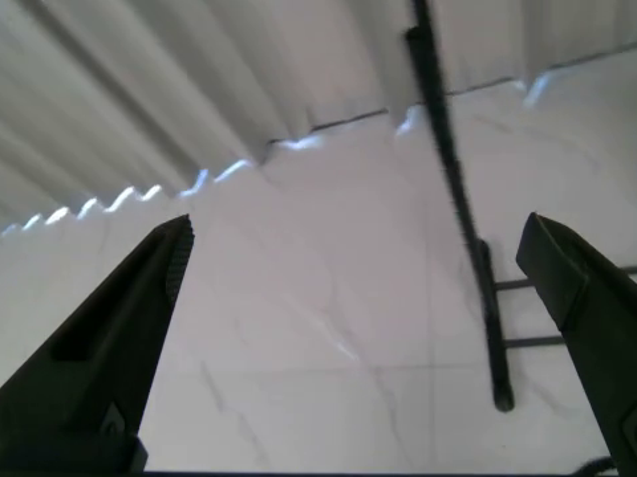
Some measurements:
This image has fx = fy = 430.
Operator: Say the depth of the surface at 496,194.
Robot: 1.17 meters
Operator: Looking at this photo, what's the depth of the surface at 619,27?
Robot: 1.21 meters
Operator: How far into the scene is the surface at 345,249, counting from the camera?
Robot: 1.27 meters
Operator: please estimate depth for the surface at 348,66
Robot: 1.38 meters
